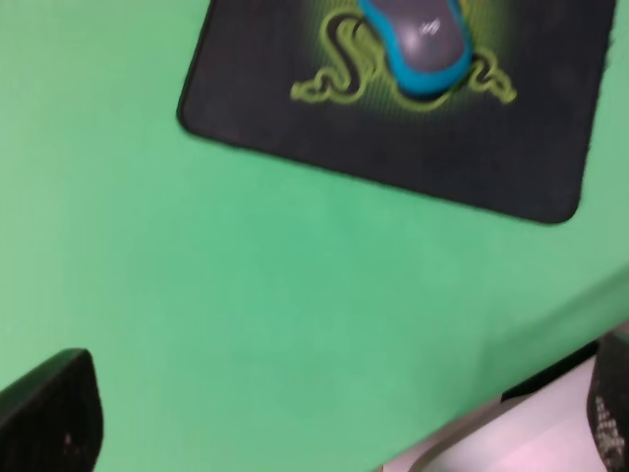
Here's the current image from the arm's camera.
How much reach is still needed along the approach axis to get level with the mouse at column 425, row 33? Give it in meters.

It's 0.298 meters.

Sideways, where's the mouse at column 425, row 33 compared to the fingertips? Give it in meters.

Roughly 0.065 meters right for the mouse at column 425, row 33.

